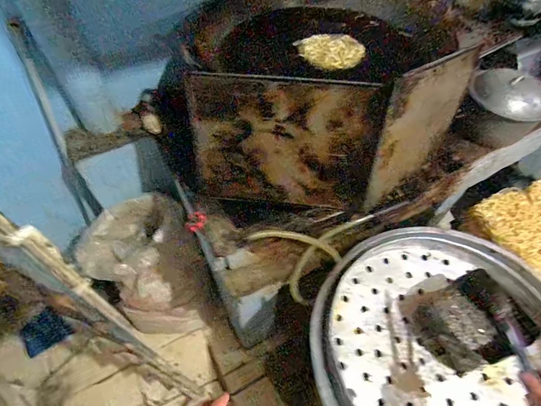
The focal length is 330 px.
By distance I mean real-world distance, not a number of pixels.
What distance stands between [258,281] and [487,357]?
590mm

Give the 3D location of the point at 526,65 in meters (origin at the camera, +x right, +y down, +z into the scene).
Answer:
(1.011, -0.542, 1.314)

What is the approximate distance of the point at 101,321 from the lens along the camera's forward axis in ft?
4.536

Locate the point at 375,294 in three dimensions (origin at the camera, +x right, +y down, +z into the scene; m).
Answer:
(0.280, 0.242, 0.885)

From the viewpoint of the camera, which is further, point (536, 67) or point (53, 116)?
point (536, 67)

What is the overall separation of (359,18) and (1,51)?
1.171m

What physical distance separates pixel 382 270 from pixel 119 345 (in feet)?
3.580

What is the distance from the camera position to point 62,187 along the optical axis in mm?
1292

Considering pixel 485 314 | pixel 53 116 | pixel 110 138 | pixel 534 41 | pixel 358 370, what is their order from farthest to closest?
pixel 534 41, pixel 110 138, pixel 53 116, pixel 485 314, pixel 358 370

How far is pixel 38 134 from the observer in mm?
1214

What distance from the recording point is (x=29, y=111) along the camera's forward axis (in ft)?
3.851

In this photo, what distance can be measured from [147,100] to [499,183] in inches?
64.83

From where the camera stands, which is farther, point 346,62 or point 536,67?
point 536,67

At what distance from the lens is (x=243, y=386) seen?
1.368 meters

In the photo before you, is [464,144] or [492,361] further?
[464,144]

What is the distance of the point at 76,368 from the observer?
1301 millimetres

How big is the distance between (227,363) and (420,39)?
1362 millimetres

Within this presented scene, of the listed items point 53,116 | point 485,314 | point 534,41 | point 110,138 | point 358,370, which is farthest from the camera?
point 534,41

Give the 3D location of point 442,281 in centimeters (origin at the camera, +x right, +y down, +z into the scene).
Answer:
(48.1, 21.9, 93.2)

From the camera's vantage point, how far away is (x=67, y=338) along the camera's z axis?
130.7 cm

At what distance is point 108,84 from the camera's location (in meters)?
1.080

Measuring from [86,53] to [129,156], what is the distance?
1.102ft

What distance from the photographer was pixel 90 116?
1076mm
